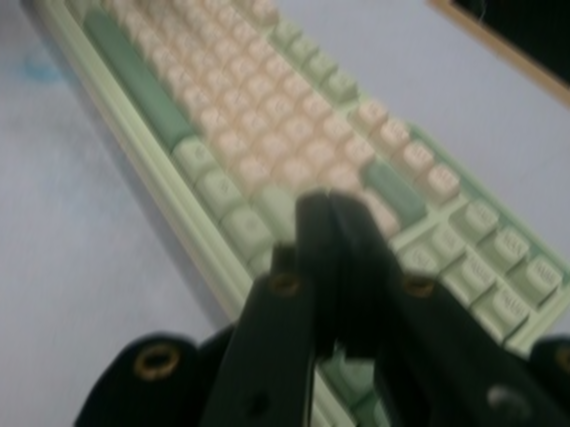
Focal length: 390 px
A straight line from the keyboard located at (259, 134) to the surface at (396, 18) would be 28.5 centimetres long.
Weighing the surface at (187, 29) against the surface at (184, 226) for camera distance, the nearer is the surface at (184, 226).
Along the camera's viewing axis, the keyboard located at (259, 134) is 20.1 centimetres out.
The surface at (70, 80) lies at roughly 23.6 centimetres from the camera.
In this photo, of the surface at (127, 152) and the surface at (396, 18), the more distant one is the surface at (396, 18).
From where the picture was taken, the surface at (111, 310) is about 16.2 centimetres away.
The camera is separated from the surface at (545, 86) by 41.6 centimetres.
